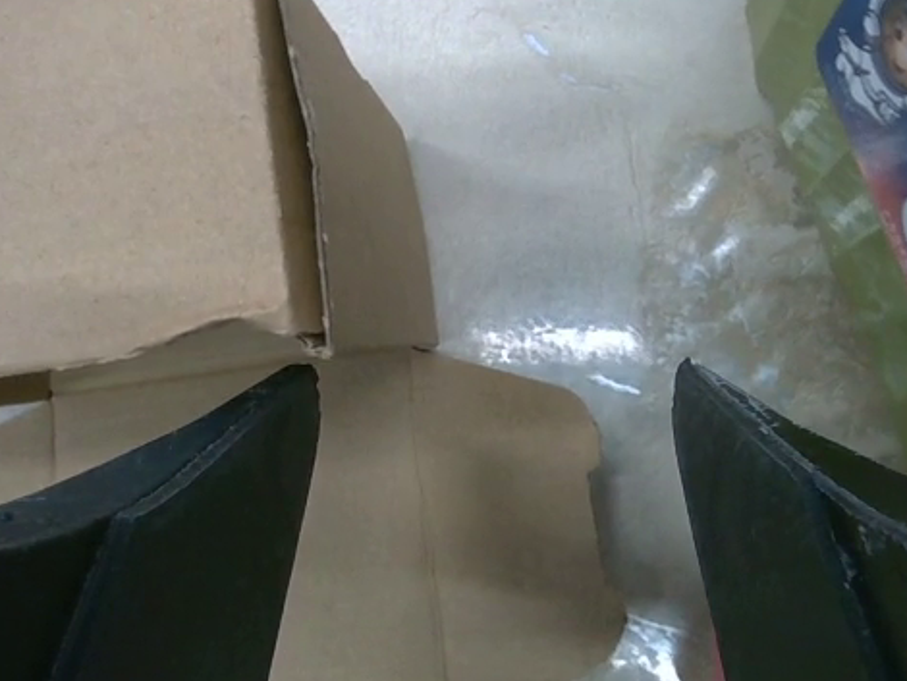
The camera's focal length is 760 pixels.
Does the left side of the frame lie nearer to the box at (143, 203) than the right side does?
yes
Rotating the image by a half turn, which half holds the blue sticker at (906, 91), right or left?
left
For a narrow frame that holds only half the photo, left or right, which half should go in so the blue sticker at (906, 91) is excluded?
left
